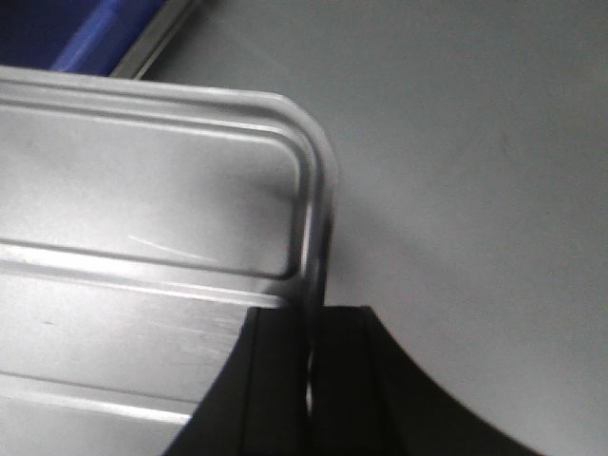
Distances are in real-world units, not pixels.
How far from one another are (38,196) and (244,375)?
88 millimetres

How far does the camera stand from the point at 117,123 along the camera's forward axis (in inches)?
4.95

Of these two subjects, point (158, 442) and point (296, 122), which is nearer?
point (296, 122)

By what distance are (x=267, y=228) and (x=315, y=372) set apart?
0.051m

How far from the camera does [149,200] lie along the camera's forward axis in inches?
5.19

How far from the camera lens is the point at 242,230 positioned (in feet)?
0.429

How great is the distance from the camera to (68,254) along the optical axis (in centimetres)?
13.8

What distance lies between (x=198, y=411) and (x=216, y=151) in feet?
0.238

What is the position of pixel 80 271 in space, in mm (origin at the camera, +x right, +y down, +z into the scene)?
(-65, 17, 140)

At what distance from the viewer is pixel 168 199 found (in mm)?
131

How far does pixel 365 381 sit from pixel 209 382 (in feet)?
0.249

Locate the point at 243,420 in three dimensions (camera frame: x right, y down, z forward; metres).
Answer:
(-0.009, 0.031, 0.071)

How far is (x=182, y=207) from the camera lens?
5.17 inches

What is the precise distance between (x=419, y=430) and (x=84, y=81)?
0.348 ft

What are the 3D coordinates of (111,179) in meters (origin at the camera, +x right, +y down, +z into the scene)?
(-0.053, -0.009, 0.131)

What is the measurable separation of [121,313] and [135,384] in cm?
2.3

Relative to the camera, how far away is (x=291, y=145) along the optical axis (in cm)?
12.4

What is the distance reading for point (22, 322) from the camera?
0.475 feet

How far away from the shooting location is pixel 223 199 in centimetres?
13.1
